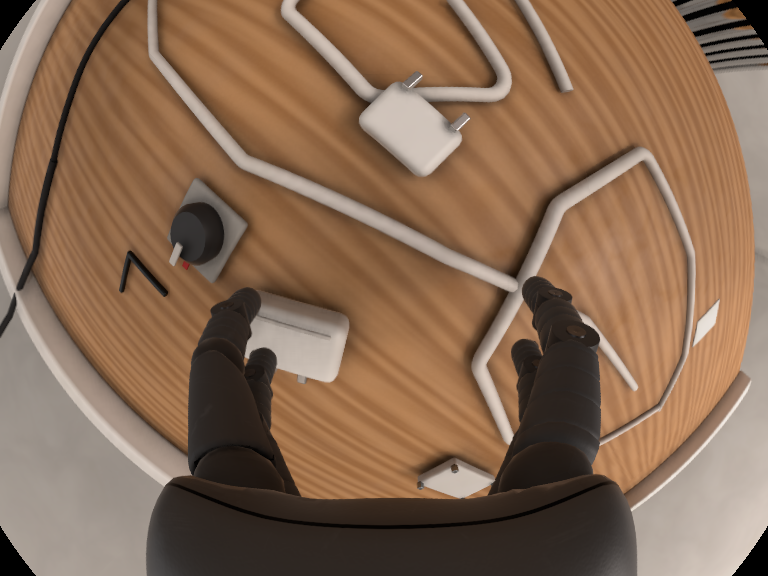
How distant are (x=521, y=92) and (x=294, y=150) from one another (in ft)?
0.505

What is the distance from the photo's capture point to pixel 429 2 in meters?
0.108

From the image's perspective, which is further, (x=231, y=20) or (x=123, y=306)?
(x=123, y=306)

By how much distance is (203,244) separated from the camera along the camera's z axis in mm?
148

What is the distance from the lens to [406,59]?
0.417ft

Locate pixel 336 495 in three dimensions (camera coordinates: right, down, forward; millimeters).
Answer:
(-66, 286, 296)

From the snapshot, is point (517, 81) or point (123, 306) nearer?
point (517, 81)

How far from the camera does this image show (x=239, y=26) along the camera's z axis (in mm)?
112

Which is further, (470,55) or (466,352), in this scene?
(466,352)

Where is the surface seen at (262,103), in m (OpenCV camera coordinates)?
(-0.080, -0.121, 0.138)

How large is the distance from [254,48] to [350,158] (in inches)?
4.54

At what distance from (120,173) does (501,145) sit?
0.316 metres

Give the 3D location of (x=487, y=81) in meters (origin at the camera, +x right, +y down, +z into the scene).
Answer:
(0.066, -0.132, 0.130)

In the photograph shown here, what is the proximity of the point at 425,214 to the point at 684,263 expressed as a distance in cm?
30.0

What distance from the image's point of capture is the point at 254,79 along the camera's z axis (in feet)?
0.429

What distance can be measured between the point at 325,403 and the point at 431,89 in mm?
251

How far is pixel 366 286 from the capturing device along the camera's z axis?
0.600 feet

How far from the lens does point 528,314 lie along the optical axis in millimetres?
188

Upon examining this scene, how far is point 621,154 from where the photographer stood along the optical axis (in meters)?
0.137

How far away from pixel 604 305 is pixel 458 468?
0.215 meters

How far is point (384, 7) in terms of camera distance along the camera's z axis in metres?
0.111
